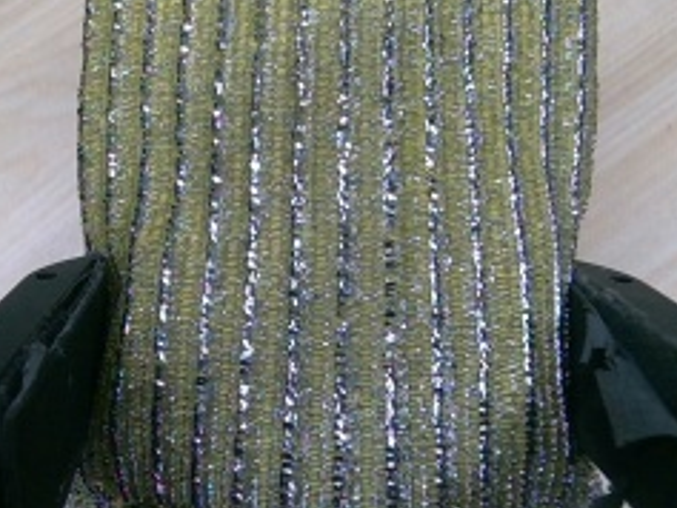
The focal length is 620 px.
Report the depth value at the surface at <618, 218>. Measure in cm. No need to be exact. ~17 centimeters
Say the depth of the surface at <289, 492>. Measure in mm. ~81 millimeters
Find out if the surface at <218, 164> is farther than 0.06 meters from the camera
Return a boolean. true
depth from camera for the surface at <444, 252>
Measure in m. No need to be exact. ~0.09 meters
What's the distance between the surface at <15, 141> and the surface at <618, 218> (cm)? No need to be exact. ~17 centimeters
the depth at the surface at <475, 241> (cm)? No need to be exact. ~9 centimeters
